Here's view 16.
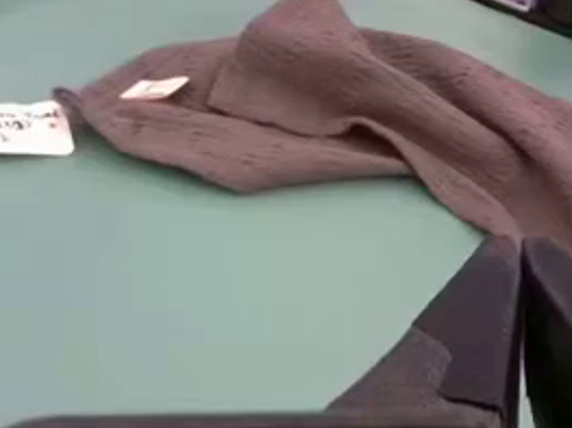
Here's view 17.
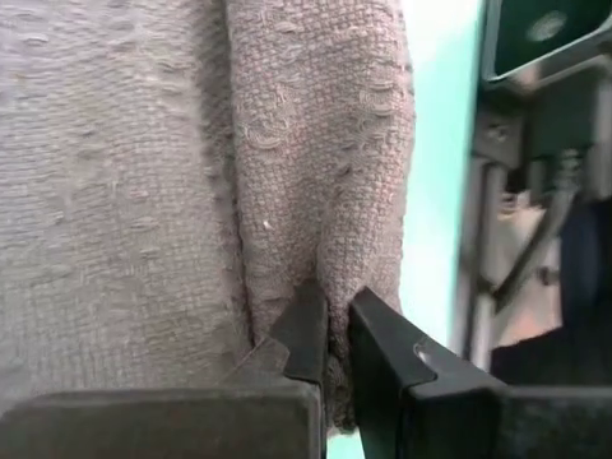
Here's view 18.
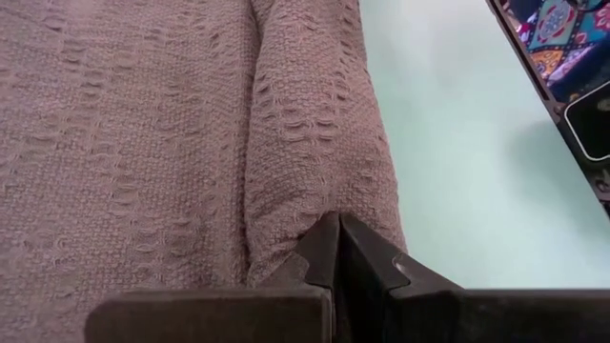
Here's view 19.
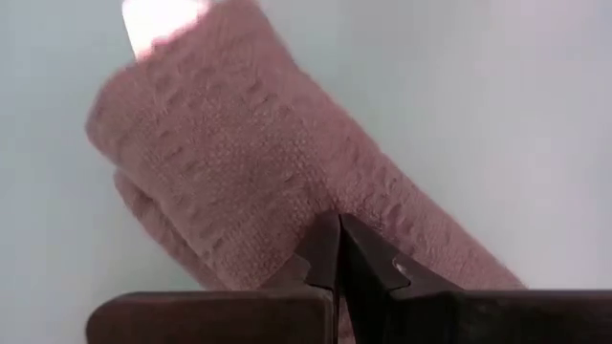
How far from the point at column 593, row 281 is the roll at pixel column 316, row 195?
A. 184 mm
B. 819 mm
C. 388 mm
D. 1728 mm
A.
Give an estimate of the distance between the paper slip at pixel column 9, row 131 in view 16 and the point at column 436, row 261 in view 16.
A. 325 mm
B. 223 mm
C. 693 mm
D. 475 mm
B.
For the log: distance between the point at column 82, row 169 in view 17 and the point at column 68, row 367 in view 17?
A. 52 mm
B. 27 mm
A.
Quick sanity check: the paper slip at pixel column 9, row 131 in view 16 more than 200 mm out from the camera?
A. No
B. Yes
B.
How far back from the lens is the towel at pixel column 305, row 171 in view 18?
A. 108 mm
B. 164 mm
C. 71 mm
A.
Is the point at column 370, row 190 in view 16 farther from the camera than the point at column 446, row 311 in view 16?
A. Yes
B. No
A.
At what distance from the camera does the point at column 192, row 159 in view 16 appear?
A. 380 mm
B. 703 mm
A.
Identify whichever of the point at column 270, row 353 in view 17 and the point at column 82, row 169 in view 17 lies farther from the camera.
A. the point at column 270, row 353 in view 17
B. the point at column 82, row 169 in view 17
B.
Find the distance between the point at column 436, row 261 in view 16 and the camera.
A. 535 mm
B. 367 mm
B.
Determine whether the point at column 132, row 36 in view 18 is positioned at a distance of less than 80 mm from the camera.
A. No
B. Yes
A.
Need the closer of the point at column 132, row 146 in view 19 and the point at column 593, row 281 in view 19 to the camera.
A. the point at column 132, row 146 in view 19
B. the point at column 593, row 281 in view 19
A.
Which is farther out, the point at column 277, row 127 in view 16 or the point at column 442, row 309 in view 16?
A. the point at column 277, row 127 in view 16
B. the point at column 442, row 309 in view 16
A.
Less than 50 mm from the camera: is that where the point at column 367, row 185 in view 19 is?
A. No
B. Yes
A.
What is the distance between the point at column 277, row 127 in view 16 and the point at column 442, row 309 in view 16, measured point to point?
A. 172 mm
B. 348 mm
B.
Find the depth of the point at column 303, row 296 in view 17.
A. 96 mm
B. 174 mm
A.
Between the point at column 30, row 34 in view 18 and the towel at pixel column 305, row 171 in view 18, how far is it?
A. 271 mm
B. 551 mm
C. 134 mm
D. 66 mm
C.
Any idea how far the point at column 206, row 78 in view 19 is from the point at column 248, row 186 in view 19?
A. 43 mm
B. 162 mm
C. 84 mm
A.
